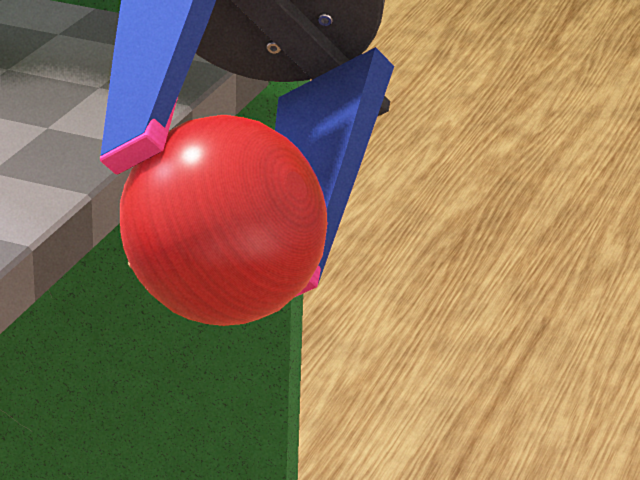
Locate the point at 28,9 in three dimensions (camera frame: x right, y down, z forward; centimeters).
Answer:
(-16.6, -13.1, 102.1)

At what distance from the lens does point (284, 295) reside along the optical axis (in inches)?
20.00

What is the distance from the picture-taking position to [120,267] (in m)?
1.13

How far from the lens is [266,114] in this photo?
3.402ft

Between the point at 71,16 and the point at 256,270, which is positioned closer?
the point at 256,270

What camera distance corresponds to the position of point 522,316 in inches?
89.92

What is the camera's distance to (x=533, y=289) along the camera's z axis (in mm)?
2345

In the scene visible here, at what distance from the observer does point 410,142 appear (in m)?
2.72

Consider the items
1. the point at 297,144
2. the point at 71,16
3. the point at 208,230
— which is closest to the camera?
the point at 208,230

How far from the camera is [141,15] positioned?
0.54 meters

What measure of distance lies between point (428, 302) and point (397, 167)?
38.8 centimetres

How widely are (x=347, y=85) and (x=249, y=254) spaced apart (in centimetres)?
11.3

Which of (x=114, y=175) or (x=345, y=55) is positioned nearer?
(x=345, y=55)

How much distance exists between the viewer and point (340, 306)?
2.29 meters

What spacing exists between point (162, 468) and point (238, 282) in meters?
0.71

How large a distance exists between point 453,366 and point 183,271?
169.9 cm

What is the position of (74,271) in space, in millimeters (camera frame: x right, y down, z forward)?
(-157, 20, 1143)

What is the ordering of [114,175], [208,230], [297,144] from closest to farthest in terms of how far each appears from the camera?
[208,230] → [297,144] → [114,175]

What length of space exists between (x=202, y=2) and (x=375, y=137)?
2.21 m

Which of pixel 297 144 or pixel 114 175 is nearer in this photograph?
pixel 297 144

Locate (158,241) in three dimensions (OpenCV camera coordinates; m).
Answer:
(-0.045, 0.000, 0.496)

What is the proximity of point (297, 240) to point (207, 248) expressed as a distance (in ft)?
0.09

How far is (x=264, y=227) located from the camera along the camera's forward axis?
19.43 inches
